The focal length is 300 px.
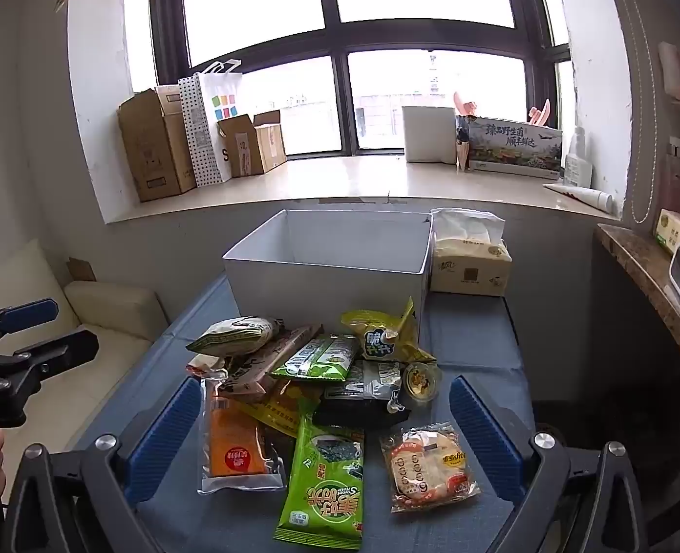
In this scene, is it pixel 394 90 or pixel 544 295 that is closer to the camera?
pixel 544 295

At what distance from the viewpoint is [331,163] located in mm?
961

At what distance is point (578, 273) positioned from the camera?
0.528m

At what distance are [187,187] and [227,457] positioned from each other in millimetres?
912

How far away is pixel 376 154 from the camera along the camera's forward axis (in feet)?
3.421

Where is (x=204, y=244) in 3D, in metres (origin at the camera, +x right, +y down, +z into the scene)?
(-0.350, -0.086, 0.725)

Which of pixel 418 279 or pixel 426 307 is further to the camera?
pixel 426 307

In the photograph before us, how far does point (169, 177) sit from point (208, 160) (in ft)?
0.482

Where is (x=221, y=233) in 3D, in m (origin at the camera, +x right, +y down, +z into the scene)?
(-0.293, -0.109, 0.698)

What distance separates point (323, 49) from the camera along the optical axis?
86.7cm

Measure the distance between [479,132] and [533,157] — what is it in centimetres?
18.3

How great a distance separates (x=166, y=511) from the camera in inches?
7.99

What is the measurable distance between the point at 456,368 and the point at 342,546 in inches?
10.03

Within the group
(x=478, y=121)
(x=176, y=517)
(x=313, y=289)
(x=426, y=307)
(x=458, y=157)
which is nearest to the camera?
(x=176, y=517)

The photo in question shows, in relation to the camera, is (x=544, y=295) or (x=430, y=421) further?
(x=544, y=295)

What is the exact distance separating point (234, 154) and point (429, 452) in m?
0.990

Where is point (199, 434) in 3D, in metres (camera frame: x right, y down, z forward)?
(-0.166, 0.187, 0.292)

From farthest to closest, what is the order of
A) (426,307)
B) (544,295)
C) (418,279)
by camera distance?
1. (544,295)
2. (426,307)
3. (418,279)

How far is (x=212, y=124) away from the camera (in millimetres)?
833

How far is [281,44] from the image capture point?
877 millimetres

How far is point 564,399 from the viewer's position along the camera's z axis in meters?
0.740

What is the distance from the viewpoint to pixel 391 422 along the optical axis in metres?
0.281

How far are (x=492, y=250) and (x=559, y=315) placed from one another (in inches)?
13.81
